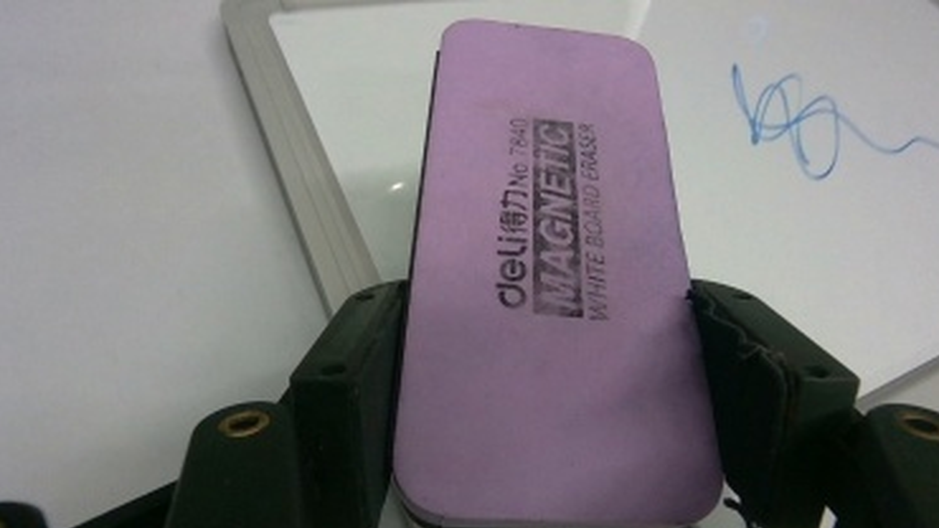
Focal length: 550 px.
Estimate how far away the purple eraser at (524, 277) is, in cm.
8.9
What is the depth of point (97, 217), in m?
0.168
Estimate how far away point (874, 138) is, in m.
0.266
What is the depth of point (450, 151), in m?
0.097
